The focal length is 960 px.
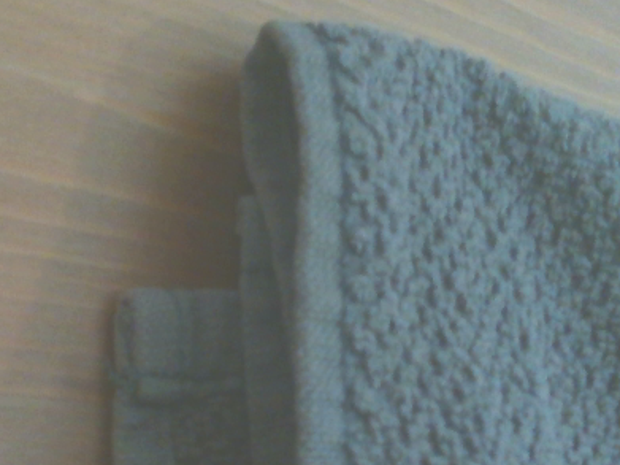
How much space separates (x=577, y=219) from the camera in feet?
0.555

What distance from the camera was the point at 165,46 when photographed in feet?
0.503

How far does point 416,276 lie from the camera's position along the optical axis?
14.0 cm

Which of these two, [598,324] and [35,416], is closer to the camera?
[35,416]

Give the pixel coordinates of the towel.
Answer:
(490, 348)

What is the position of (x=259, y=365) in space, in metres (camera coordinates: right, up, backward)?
(-0.007, -0.019, -0.135)

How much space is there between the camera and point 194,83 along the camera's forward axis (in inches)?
6.11

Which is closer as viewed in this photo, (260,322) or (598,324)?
(260,322)

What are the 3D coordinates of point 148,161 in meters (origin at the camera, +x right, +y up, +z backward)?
(-0.025, 0.011, -0.147)

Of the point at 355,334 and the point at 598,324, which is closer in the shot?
the point at 355,334

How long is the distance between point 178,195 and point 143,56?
22 millimetres

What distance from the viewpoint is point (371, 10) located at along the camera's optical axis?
0.183m

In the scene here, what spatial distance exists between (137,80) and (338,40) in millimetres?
32

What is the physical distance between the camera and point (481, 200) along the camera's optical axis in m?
0.158

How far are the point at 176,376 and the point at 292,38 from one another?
53mm

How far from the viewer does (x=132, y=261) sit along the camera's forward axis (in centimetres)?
14.1

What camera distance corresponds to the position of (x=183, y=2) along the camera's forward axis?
0.515ft
